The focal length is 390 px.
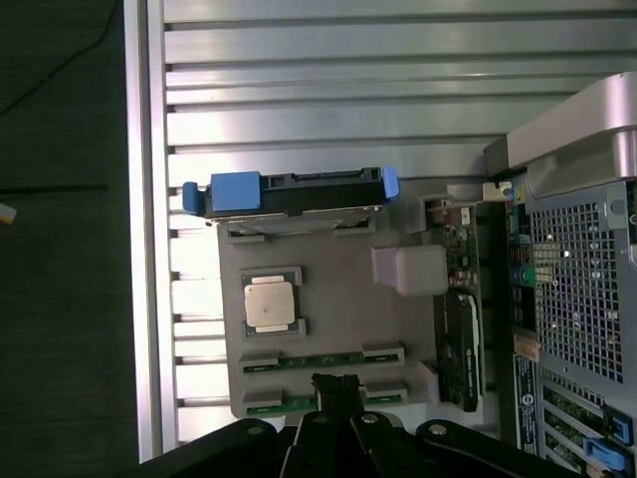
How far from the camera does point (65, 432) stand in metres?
1.209

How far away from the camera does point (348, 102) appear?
37.8 centimetres

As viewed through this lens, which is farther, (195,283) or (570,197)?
(195,283)

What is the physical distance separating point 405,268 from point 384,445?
14.5 cm

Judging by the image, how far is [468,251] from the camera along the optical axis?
300 mm

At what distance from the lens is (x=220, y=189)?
0.695 feet

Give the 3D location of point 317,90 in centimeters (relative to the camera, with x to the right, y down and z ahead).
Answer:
(-0.1, -14.8, 37.8)

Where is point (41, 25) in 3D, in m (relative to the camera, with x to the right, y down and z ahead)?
(-0.906, -0.716, 1.272)

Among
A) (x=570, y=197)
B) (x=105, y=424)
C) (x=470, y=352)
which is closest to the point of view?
(x=570, y=197)

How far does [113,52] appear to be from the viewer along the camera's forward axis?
1260mm

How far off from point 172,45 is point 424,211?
0.287 m

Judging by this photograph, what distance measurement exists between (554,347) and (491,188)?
0.462 ft

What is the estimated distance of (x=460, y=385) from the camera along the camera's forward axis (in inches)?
11.78

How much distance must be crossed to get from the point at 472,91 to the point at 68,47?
4.593 ft

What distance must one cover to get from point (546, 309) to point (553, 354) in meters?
0.034

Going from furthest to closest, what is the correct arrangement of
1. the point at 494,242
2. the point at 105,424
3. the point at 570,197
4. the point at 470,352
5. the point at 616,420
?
the point at 105,424 > the point at 494,242 > the point at 470,352 > the point at 570,197 > the point at 616,420

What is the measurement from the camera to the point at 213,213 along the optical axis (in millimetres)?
216

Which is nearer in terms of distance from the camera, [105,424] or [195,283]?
[195,283]

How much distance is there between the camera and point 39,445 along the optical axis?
1212 millimetres

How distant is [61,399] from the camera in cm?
121.2

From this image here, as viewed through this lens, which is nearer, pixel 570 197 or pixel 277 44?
pixel 570 197

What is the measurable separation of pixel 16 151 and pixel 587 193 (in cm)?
154.2

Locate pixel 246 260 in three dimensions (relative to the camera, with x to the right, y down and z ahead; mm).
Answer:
(-66, 16, 363)
